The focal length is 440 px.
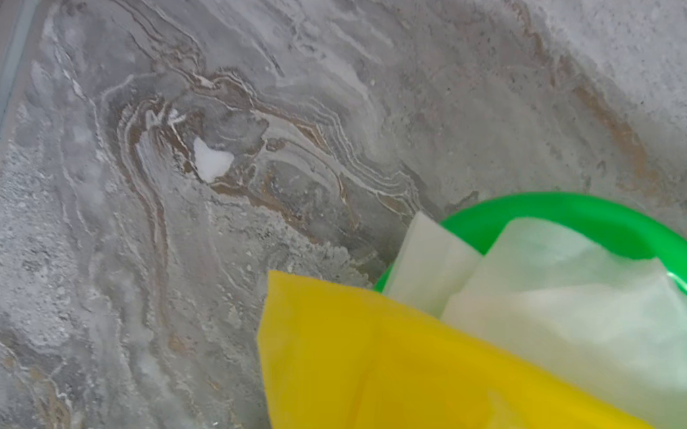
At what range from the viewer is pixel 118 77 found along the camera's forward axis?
0.236 m

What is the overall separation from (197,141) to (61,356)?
12.8cm

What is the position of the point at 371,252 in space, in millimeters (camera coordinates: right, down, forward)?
(14, 20, 226)

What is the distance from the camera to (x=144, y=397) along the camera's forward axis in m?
0.225

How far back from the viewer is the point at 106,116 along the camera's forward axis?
235 mm

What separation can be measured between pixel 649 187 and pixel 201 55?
0.762 ft

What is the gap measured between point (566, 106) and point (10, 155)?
28.2 cm

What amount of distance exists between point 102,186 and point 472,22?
0.659ft

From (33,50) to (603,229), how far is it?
0.881 feet

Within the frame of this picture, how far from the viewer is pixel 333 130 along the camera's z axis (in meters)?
0.230

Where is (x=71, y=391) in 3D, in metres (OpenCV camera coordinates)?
(-0.144, 0.088, 0.227)

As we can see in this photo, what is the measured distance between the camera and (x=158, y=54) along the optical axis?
0.772 ft

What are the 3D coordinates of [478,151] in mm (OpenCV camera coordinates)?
(67, -28, 227)

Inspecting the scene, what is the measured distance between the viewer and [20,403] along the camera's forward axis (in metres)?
0.227

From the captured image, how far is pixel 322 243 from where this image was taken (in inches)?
8.93

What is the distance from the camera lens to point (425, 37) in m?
0.231

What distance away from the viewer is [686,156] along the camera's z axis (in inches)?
8.78

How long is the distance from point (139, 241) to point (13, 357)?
0.296ft
